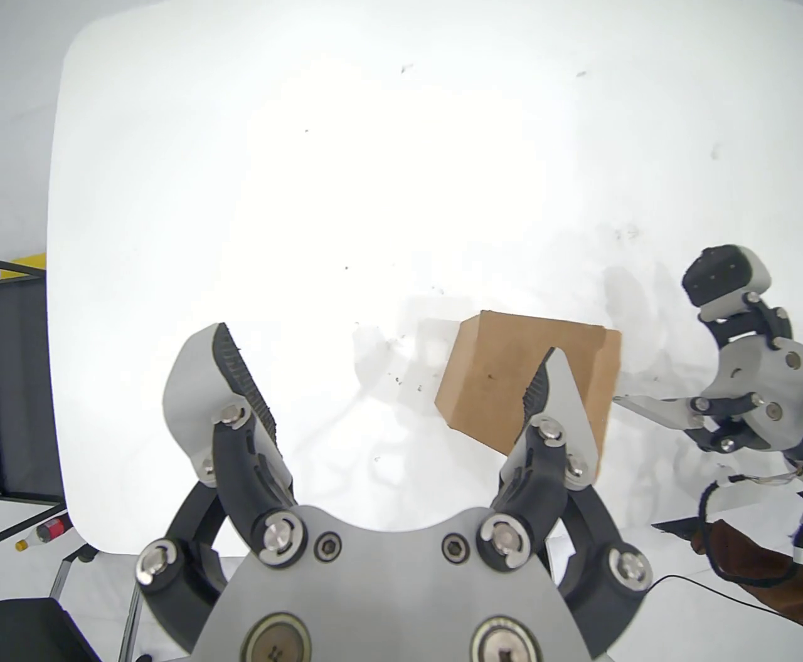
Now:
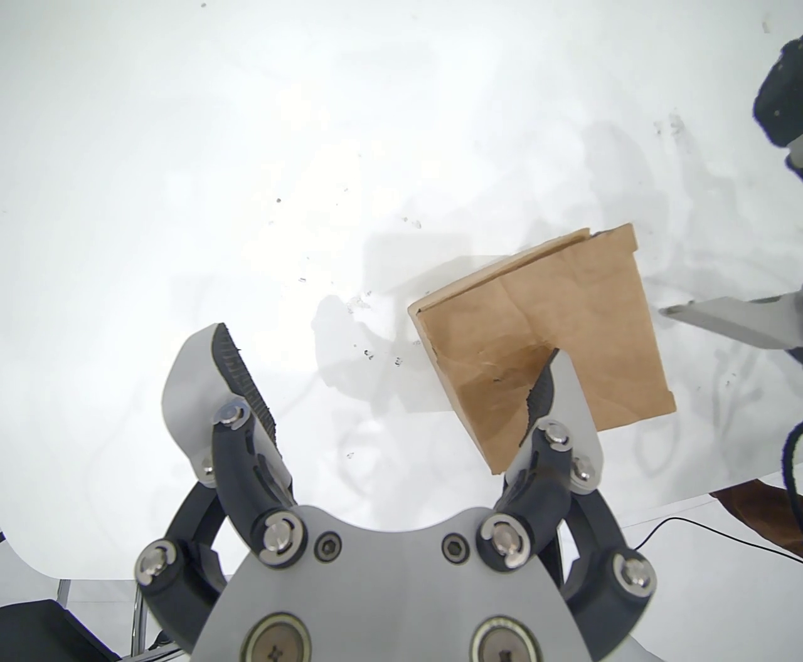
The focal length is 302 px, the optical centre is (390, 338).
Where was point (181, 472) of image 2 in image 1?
hidden
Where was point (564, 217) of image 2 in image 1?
[548, 291]
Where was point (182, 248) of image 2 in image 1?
[270, 293]
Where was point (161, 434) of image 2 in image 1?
hidden
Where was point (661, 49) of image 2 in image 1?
[627, 173]
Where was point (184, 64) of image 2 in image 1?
[286, 166]
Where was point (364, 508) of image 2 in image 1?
[384, 508]
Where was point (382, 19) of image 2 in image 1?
[426, 150]
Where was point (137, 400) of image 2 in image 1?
hidden
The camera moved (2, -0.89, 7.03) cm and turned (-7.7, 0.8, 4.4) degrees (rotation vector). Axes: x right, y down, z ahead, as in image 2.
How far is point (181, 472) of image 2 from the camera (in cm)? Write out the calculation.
In image 1: hidden, so can't triangulate
Estimated depth ≈ 21.7 cm
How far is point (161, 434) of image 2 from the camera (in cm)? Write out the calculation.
In image 1: hidden, so can't triangulate
Estimated depth ≈ 21.3 cm
